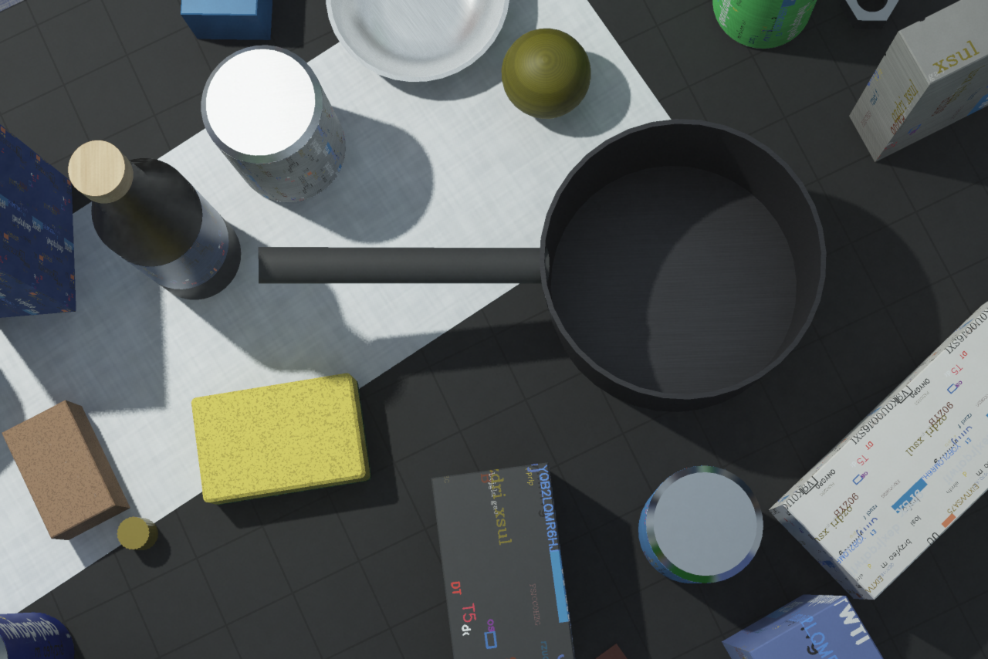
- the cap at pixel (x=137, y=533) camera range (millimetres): 1044
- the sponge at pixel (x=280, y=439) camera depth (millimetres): 1037
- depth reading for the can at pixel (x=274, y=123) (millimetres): 991
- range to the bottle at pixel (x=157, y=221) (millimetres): 929
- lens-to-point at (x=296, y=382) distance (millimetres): 1043
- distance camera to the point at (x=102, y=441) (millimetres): 1078
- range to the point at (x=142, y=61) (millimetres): 1117
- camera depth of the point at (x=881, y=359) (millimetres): 1061
